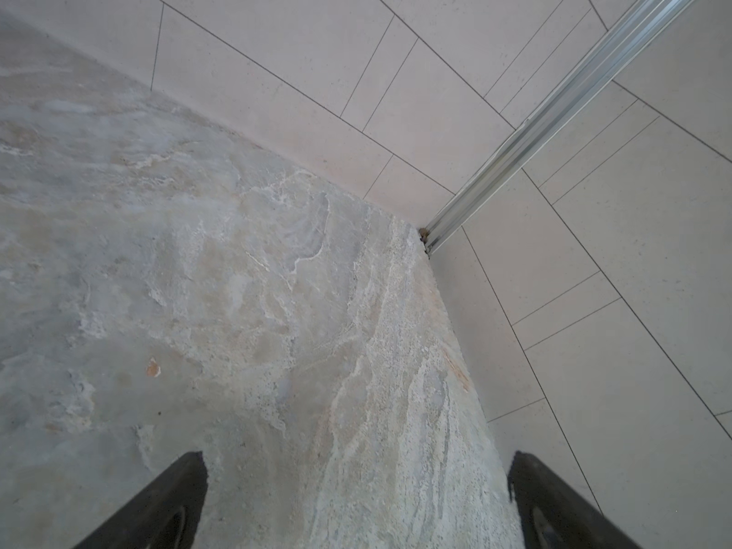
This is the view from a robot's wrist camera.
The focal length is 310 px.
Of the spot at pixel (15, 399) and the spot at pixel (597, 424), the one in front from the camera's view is the spot at pixel (15, 399).
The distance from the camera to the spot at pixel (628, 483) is 28.7 centimeters.
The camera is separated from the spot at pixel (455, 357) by 38.3 centimeters.
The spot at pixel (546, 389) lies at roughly 37.1 centimeters from the camera.
